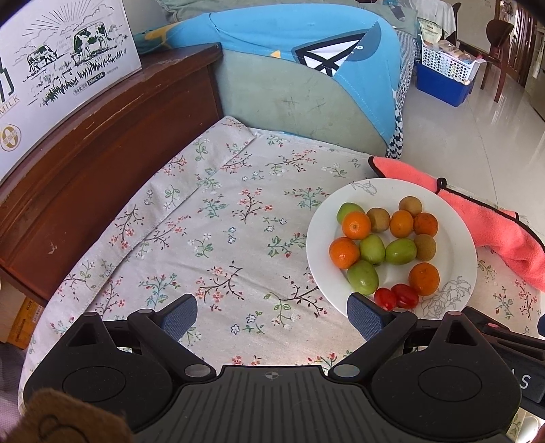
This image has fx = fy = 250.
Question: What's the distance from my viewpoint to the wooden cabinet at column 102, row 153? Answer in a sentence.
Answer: I'd estimate 25.6 cm.

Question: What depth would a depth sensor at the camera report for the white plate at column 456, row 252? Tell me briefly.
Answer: Maybe 23.9 cm.

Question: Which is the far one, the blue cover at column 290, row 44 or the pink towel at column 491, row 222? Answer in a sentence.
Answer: The blue cover is further away.

